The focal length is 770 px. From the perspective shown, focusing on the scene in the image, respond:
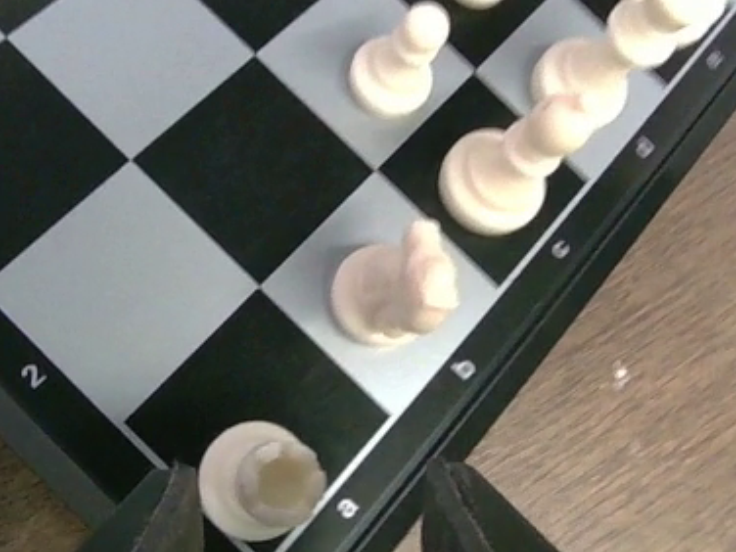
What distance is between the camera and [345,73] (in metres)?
0.146

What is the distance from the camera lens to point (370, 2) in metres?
0.151

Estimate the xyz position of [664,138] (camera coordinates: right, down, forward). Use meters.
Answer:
(0.062, -0.029, 0.165)

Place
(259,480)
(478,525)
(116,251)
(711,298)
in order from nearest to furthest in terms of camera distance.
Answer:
(478,525)
(259,480)
(116,251)
(711,298)

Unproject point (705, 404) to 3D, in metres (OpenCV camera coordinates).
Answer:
(0.073, 0.027, 0.172)

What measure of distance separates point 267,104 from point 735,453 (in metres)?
0.123

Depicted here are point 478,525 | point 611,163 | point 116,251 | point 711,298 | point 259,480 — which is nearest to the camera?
point 478,525

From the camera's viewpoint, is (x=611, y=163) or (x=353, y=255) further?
(x=611, y=163)

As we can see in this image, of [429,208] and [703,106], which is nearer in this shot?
[429,208]

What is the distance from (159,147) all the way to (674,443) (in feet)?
0.399

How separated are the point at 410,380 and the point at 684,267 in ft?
0.263

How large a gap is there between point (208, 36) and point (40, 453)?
79mm

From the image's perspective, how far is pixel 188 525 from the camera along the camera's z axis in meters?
0.090

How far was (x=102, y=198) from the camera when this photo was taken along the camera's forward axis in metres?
0.127

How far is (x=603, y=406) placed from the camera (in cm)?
16.5

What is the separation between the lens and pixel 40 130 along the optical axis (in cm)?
12.7

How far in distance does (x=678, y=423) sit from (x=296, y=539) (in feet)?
0.294

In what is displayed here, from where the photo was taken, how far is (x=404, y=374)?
5.35 inches

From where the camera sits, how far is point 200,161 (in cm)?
13.4

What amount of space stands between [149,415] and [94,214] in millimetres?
35

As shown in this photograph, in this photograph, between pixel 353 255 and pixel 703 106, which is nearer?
pixel 353 255

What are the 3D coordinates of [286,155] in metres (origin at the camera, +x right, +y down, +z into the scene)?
(-0.015, -0.022, 0.139)

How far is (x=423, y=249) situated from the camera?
113 mm
